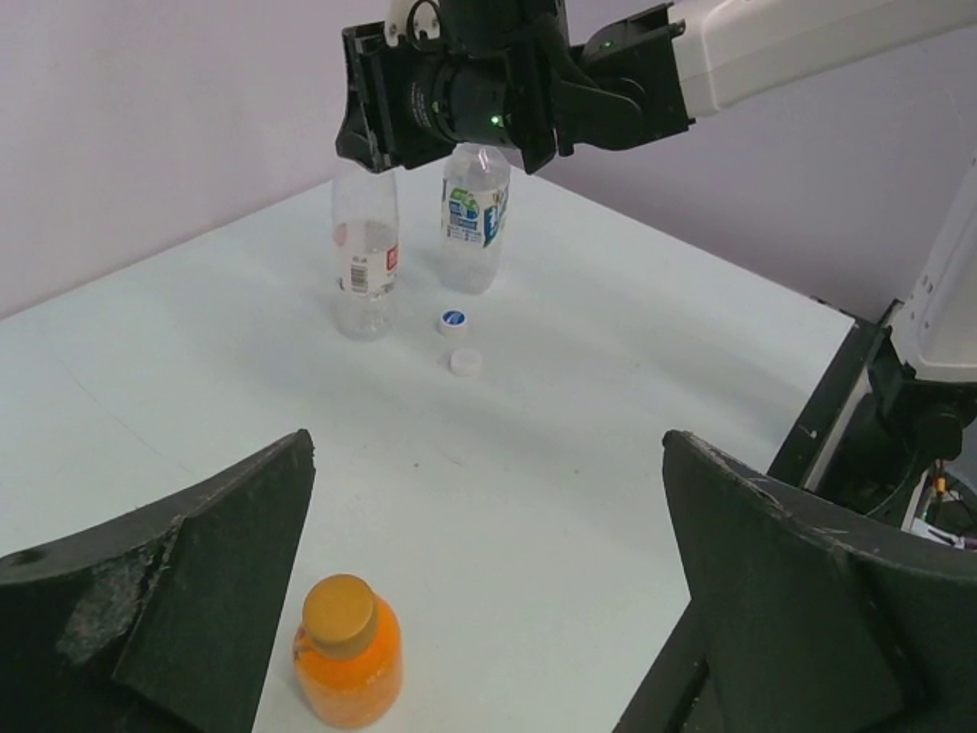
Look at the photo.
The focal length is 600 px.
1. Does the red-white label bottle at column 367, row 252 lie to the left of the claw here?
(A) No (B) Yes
(B) Yes
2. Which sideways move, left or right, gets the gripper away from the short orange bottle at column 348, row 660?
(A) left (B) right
(B) right
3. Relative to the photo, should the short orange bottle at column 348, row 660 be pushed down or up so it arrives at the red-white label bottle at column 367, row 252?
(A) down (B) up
(B) up
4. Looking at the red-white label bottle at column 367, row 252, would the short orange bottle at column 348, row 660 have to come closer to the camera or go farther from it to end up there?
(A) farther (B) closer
(A) farther
